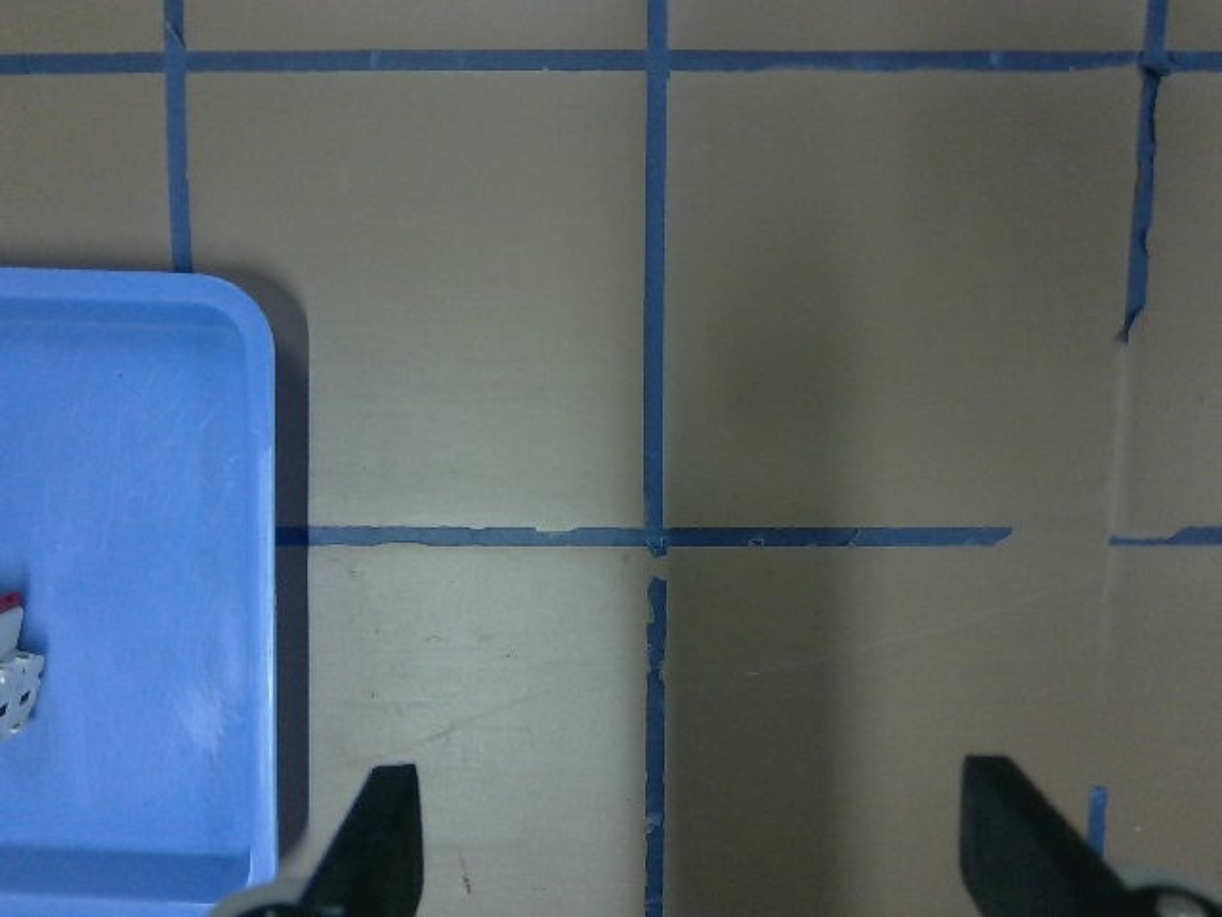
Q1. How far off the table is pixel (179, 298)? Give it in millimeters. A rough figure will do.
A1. 29 millimeters

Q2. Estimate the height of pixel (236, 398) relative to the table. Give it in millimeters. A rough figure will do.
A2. 0 millimeters

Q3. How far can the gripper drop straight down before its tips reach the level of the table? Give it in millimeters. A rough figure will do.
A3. 302 millimeters

